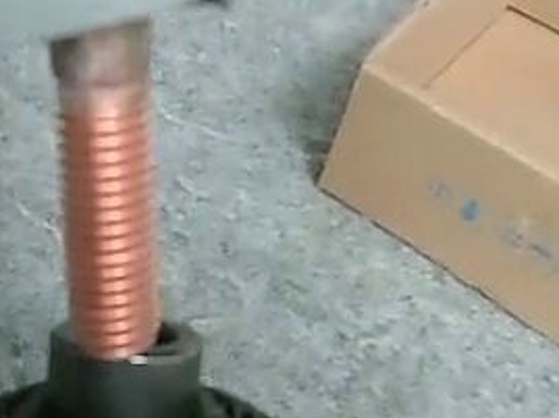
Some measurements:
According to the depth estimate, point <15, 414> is 4.4 inches from the camera.
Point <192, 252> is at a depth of 10.8 inches.
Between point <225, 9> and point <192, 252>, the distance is 4.9 inches.
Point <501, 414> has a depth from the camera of 10.2 inches.
